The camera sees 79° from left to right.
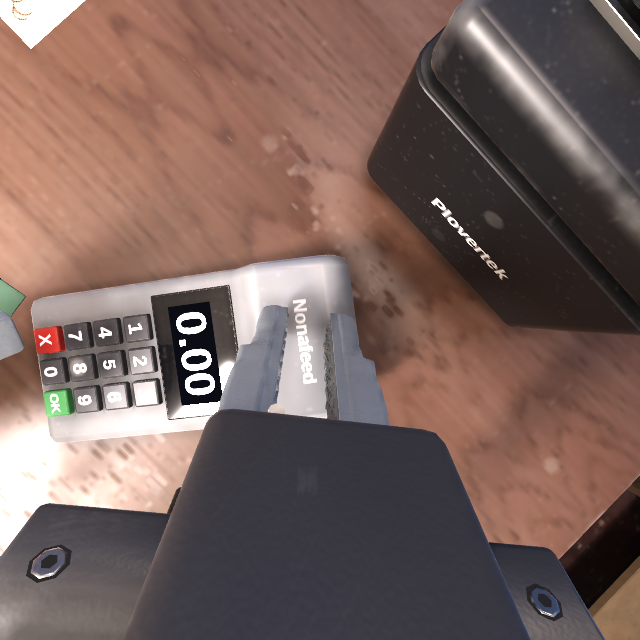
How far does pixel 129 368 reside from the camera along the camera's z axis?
0.197 m

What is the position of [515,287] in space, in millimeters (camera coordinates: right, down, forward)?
(97, -16, 190)

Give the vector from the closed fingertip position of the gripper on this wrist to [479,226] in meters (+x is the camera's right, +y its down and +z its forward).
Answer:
(0.078, -0.045, 0.006)

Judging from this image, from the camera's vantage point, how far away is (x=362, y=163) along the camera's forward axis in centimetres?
23.4

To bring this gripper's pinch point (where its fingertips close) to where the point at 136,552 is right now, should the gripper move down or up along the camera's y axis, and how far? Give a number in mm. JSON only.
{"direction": "down", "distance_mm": 29}

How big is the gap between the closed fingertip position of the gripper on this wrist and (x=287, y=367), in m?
0.024

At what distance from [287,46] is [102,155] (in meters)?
0.127

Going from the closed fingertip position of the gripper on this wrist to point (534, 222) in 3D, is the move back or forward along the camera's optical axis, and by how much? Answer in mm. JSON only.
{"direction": "back", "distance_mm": 25}

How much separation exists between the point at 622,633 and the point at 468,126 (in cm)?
113.9

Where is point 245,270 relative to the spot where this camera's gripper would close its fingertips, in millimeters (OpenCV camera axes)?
(-29, -26, 13)

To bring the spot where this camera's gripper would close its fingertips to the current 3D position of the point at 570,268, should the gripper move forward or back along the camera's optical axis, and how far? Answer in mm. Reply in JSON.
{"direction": "back", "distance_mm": 22}

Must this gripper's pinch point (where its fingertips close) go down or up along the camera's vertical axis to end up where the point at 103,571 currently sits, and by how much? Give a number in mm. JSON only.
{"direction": "down", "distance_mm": 29}

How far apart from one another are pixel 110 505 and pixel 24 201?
0.183 metres

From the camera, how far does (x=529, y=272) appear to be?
6.72 inches

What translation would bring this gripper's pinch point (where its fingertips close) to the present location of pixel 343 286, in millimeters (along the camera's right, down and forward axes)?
(17, -19, 17)

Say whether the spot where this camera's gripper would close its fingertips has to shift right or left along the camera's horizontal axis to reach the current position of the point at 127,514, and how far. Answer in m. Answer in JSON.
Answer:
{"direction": "left", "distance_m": 0.023}

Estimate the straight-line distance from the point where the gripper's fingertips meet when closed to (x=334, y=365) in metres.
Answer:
0.045

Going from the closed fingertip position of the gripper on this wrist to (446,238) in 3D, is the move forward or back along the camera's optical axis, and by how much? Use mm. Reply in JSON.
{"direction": "forward", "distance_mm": 40}

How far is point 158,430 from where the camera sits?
0.198 meters

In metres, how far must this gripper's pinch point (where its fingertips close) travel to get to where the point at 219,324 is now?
0.049
